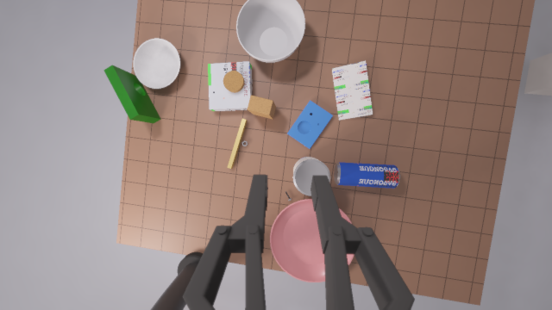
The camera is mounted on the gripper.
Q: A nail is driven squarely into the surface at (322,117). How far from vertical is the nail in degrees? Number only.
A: 0
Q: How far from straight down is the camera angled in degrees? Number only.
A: 5
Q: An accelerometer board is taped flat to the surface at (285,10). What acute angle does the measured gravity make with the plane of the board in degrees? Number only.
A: 29
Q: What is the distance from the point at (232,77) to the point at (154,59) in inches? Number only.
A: 8.9
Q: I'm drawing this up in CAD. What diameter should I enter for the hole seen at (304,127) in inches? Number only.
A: 1.3
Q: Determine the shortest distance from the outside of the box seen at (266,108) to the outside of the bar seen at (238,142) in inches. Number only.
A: 0.8
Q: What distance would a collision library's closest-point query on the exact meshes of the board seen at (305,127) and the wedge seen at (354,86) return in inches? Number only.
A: 0.5
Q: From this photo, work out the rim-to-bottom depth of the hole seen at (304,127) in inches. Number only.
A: 0.2
